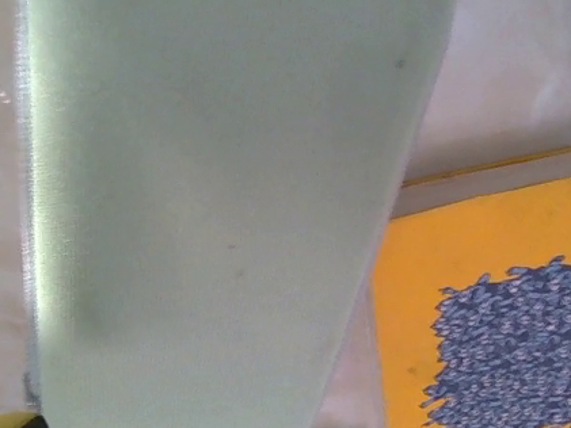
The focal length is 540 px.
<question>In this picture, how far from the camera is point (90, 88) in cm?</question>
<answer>8.3 centimeters.</answer>
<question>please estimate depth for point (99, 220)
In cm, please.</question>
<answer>9.5 centimeters.</answer>
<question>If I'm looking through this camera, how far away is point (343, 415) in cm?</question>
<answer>20.2 centimeters.</answer>
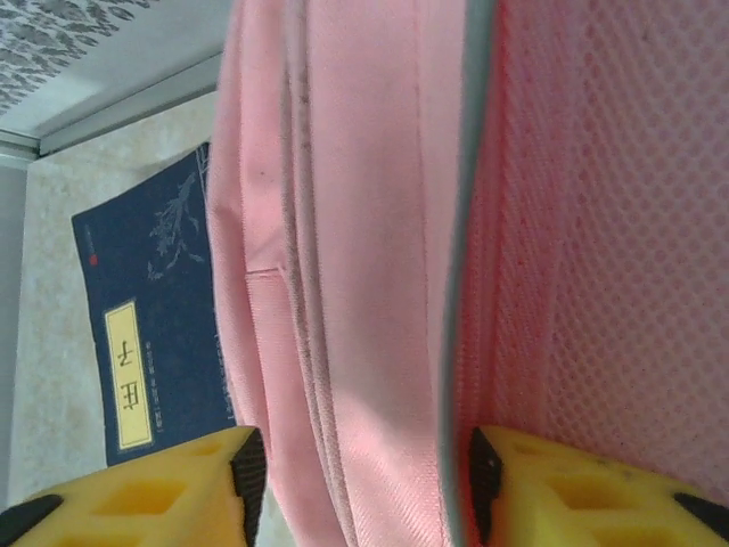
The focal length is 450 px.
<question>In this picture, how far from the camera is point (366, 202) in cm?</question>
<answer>9.2 centimeters.</answer>
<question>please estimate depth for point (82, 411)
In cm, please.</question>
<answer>41.7 centimeters.</answer>
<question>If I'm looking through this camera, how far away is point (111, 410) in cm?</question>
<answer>29.6 centimeters.</answer>
